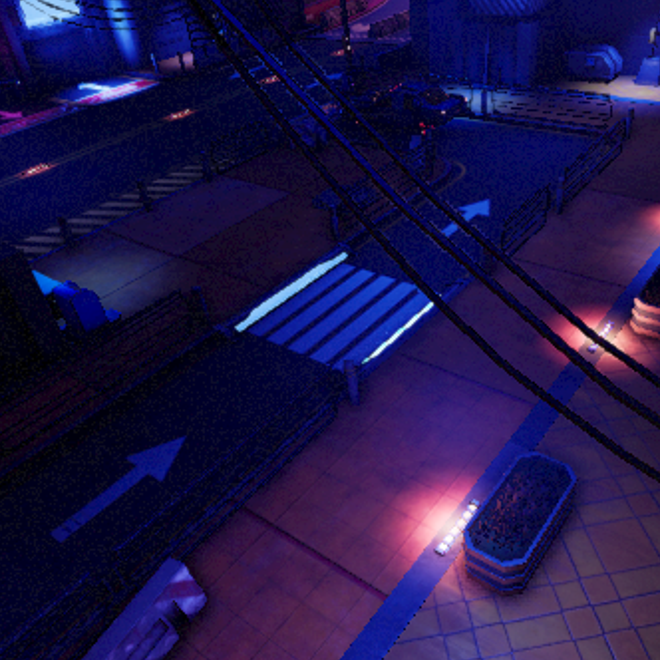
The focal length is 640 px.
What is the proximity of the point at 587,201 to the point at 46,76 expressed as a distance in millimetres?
32929

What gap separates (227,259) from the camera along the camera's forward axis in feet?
62.1

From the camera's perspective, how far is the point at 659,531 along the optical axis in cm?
949

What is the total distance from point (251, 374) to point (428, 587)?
683cm

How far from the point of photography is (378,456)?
1175 centimetres

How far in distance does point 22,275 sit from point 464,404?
9.99 metres

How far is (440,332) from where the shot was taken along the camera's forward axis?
14.6 metres

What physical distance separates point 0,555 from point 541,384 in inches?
413

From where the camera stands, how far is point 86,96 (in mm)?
36904

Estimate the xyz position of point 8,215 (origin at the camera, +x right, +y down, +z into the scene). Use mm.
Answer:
(-11217, -3961, 24172)

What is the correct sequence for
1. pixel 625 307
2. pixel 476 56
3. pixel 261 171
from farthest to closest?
pixel 476 56 → pixel 261 171 → pixel 625 307

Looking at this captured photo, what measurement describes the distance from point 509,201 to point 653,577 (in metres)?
13.7

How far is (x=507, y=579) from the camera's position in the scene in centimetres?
872

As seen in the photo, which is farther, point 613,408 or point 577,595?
point 613,408

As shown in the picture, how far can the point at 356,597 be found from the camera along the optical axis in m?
9.45

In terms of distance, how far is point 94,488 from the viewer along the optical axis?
491 inches

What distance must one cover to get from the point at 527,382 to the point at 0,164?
102 feet

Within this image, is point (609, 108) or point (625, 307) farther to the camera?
point (609, 108)

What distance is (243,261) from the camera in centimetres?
1872

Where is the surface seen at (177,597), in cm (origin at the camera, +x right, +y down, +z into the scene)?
(-217, 393, 936)

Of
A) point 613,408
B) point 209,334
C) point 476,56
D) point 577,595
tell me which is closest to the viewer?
point 577,595

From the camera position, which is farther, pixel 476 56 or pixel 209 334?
pixel 476 56

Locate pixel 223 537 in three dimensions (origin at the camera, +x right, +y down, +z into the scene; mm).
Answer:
(-1735, 3527, 10772)
